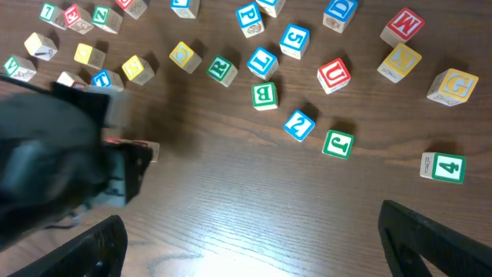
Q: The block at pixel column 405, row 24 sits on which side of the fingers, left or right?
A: right
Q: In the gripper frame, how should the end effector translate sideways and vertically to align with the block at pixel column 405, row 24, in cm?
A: right 18.8 / up 7.2
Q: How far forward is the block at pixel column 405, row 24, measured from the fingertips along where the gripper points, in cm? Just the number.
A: 24.8
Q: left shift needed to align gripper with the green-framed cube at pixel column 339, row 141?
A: no
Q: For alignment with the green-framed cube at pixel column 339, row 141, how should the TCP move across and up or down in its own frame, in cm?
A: right 11.4 / down 5.9
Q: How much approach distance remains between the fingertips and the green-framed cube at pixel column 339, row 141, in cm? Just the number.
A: 20.0
